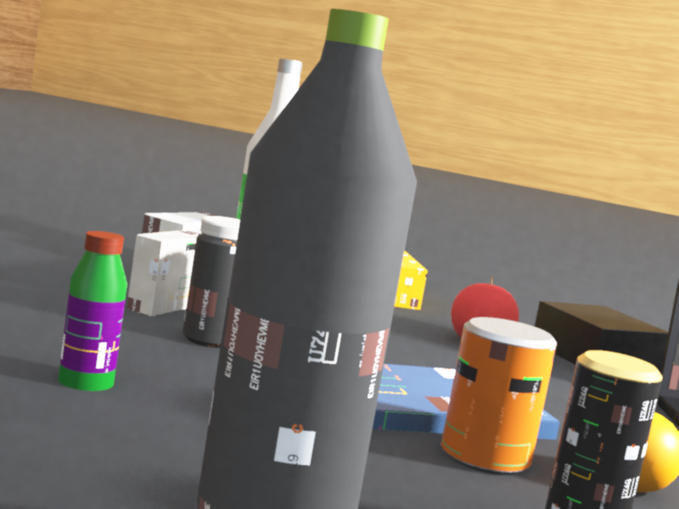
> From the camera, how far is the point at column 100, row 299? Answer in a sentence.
The z-distance from the camera to the point at column 100, row 299 is 78.1 centimeters.
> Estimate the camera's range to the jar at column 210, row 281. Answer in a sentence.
From the look of it, the jar at column 210, row 281 is 96.2 centimeters from the camera.
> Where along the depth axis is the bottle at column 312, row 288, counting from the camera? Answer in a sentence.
From where the picture was taken, the bottle at column 312, row 288 is about 47.3 centimeters away.
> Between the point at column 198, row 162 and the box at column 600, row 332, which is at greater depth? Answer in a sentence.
Between the point at column 198, row 162 and the box at column 600, row 332, the one lying at greater depth is the point at column 198, row 162.
